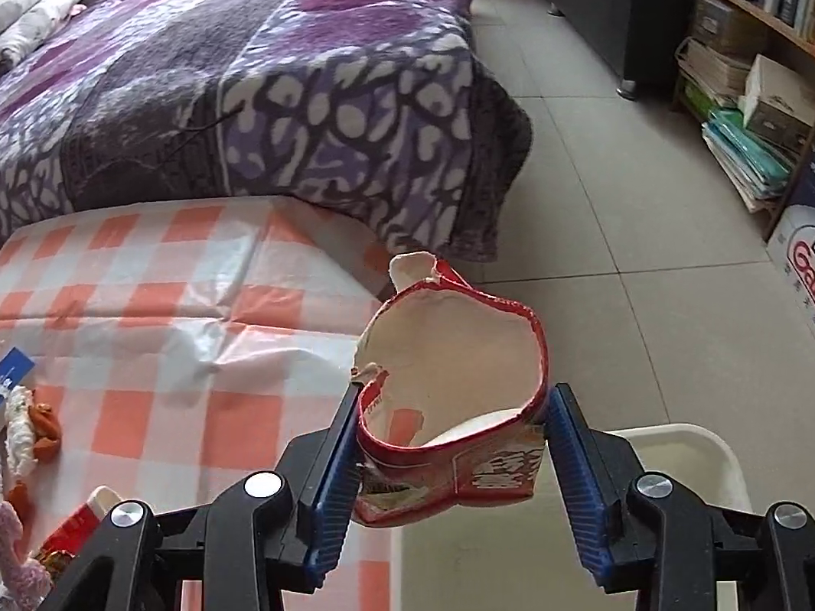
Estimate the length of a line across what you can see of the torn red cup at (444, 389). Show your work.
Real size ≈ 4.5 cm
Endpoints: (362, 389), (547, 389)
Size in pixels = 547 - 362 = 185 px
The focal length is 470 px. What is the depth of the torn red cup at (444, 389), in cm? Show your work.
Depth = focal length × real size / size in pixels = 470 × 4.5 / 185 = 11.4 cm
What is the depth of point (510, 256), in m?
0.749
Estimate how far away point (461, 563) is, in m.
0.318
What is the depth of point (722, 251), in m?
0.748
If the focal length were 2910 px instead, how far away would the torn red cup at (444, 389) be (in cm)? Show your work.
Depth = focal length × real size / size in pixels = 2910 × 4.5 / 185 = 70.8 cm
